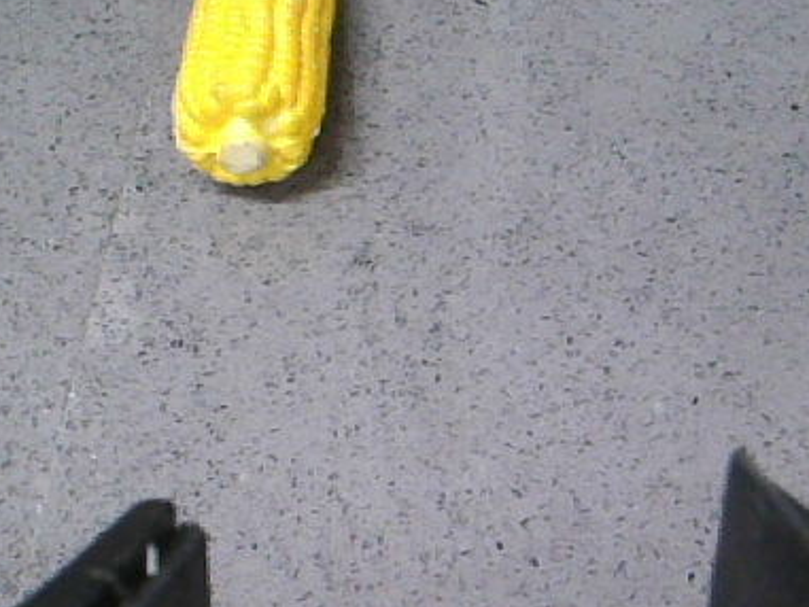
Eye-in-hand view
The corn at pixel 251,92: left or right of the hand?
Left

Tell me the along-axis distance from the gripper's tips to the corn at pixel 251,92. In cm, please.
22.4 centimeters

